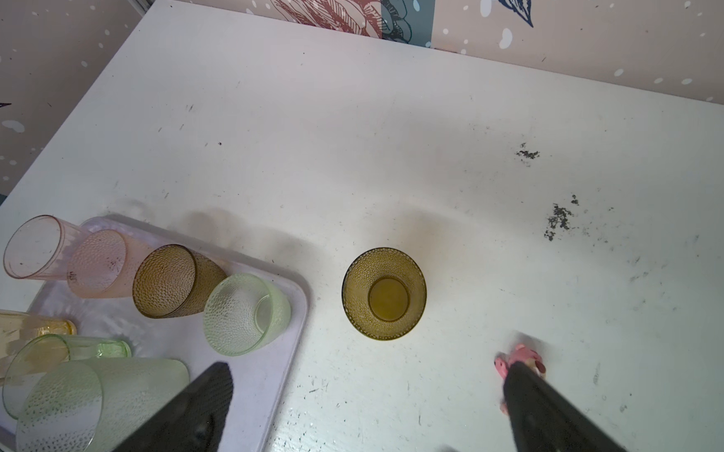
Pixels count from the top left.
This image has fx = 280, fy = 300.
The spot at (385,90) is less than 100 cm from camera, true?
Yep
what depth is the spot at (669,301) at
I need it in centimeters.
29.9
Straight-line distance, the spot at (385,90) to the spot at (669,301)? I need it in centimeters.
43.2
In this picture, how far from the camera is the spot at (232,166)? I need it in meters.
0.433
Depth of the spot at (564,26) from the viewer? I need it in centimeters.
36.3
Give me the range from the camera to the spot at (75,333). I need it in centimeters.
38.9
